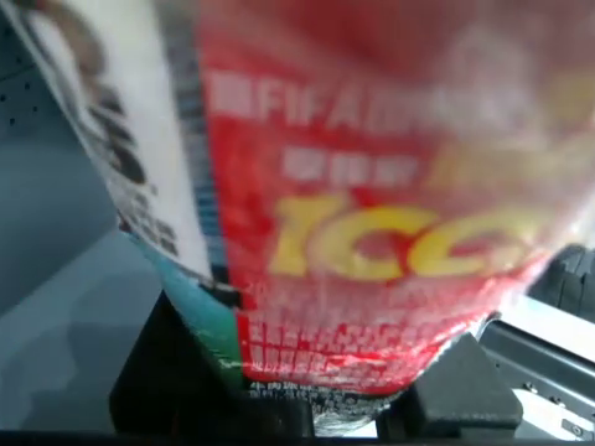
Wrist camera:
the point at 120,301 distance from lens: 27.6 centimetres
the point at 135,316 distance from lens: 27.0 centimetres
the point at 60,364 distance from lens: 23.9 centimetres
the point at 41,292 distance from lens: 26.7 centimetres
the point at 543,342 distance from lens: 42.2 centimetres
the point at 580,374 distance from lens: 40.8 centimetres
